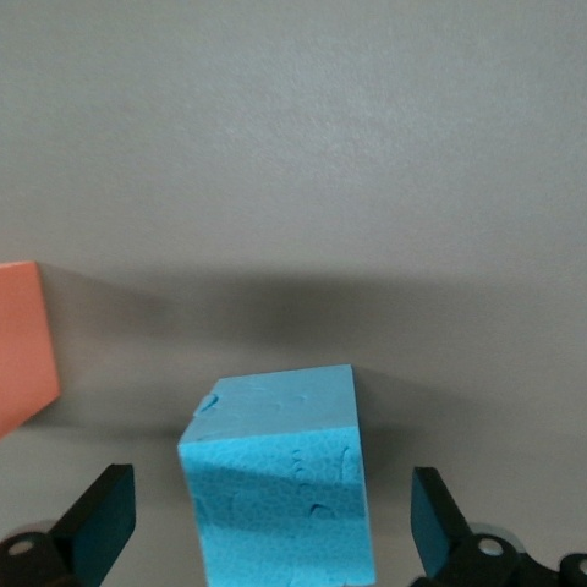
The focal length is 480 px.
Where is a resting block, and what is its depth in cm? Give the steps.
Pixel: (269, 446)
Edge pixels: (190, 493), (362, 474)
Size in the image = √((362 - 190)² + (493 - 474)²) = 173 px
Actual size ≈ 5.4 cm
Distance = focal length × actual size / size in the image = 480 × 5.4 / 173 = 15.0 cm
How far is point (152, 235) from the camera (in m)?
0.198
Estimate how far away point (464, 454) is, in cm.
21.3
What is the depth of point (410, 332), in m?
0.203
